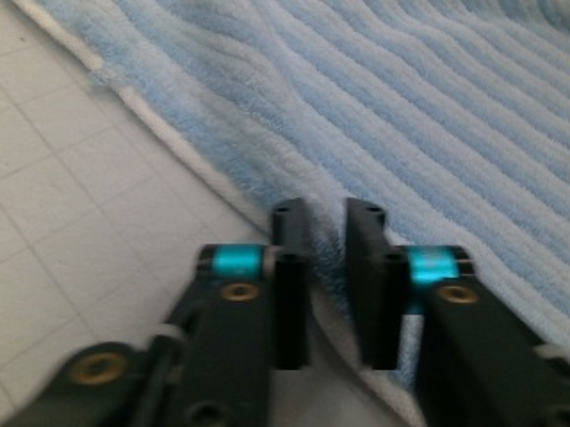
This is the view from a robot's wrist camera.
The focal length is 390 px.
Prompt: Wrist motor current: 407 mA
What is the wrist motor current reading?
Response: 407 mA

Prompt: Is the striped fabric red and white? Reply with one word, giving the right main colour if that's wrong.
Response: Blue

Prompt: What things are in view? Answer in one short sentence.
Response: A striped towel, a white surface with grid lines, and a black two-fingered gripper are in view.

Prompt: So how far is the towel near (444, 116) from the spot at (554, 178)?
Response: 2.1 in

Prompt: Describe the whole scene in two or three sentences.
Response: A light blue striped towel with a pale edge lies across a white surface marked with a faint grid. In the foreground, a black gripper with two fingers and shiny teal bands is positioned over the towel's edge.

